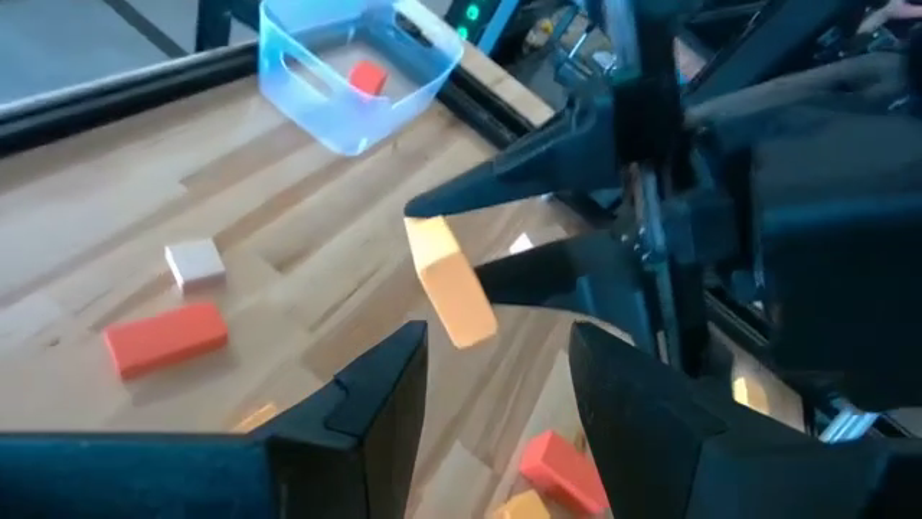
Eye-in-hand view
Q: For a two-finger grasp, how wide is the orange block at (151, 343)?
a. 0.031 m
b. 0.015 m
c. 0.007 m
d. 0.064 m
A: a.
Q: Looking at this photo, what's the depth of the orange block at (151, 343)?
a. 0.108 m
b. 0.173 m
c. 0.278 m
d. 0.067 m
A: c.
